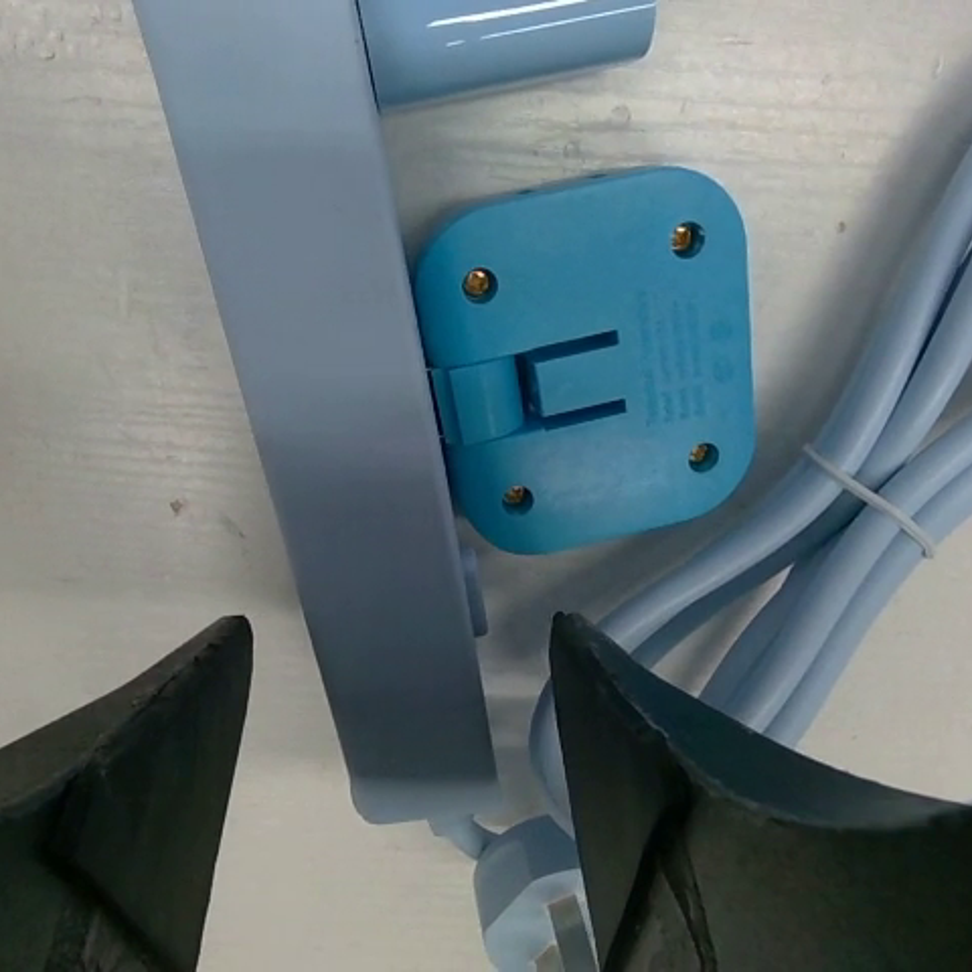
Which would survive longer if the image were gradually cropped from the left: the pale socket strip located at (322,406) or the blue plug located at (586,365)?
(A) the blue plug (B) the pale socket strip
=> (A)
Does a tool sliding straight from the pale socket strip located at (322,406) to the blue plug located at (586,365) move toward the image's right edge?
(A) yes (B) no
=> (A)
